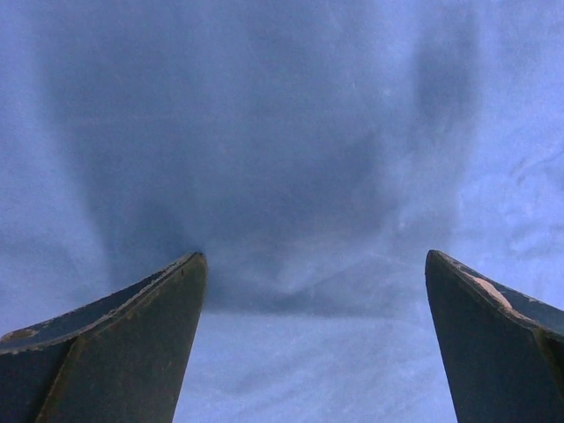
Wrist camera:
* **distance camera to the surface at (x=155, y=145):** 13.9 cm
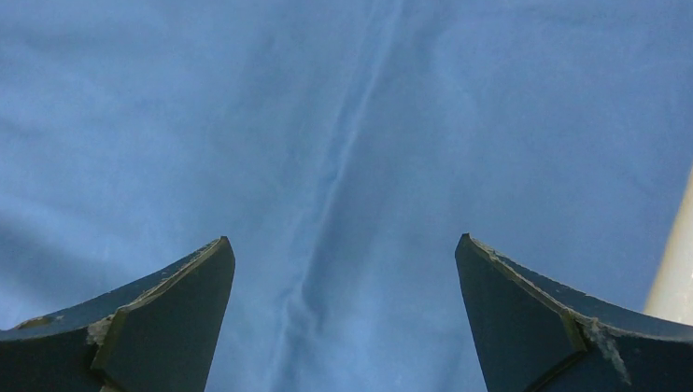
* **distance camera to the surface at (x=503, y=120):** 27.1 cm
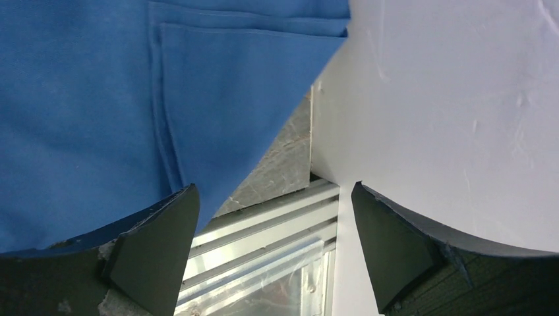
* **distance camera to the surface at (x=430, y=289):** 7.4 cm
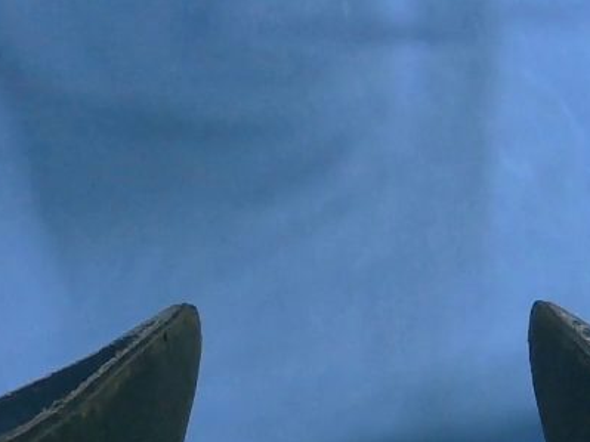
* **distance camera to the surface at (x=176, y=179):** 19.1 cm
